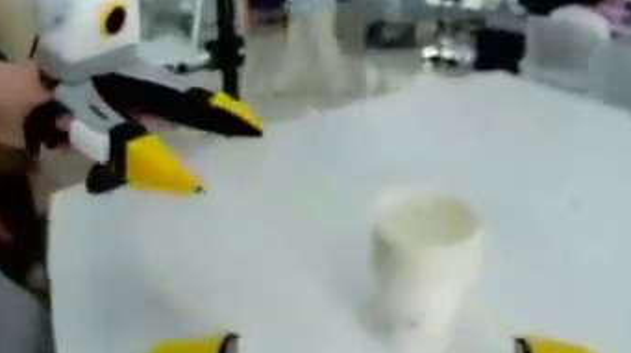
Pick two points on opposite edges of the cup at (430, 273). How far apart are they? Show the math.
Actual size ≈ 6.9 cm
Edges: (374, 273), (478, 273)
Size in pixels = 478 - 374 = 104 px
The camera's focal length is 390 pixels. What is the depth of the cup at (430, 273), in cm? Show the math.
Depth = focal length × actual size / size in pixels = 390 × 6.9 / 104 = 25.9 cm
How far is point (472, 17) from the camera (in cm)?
507.3
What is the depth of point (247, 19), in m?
5.70
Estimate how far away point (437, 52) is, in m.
5.15
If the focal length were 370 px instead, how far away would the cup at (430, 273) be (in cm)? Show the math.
Depth = focal length × actual size / size in pixels = 370 × 6.9 / 104 = 24.5 cm
